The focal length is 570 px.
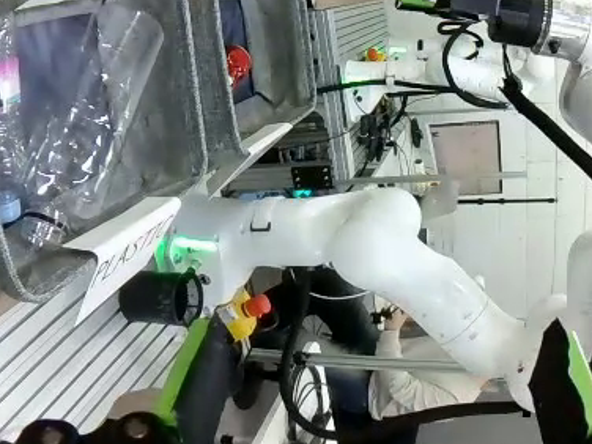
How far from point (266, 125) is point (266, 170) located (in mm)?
1344

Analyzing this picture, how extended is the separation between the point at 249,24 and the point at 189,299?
0.436m

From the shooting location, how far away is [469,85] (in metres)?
1.812

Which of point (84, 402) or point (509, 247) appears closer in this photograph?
point (84, 402)

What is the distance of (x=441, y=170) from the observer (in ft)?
9.336

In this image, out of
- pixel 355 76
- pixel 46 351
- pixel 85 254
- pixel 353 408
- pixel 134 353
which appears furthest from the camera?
pixel 353 408

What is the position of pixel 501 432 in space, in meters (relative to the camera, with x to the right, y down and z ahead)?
(1.210, 1.275, 3.114)

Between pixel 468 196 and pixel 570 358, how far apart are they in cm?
288.3

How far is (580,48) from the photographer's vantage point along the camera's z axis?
22.13 inches

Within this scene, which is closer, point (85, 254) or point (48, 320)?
point (85, 254)

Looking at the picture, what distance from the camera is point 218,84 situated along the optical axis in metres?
0.632

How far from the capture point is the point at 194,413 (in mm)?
117

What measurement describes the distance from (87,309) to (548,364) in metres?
0.456

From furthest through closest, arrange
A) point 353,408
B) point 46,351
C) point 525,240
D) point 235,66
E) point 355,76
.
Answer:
point 525,240
point 353,408
point 355,76
point 235,66
point 46,351

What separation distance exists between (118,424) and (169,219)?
1.516 ft

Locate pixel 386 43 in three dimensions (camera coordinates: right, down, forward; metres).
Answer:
(0.416, -0.834, 2.551)

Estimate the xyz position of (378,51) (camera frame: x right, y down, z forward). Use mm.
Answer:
(348, -730, 2346)

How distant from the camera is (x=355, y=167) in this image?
2.074m

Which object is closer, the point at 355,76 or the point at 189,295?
the point at 189,295

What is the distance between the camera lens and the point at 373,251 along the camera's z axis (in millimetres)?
806

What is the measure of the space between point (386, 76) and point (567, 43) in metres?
1.352

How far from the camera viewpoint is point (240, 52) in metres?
0.781

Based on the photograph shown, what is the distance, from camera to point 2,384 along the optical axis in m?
0.596
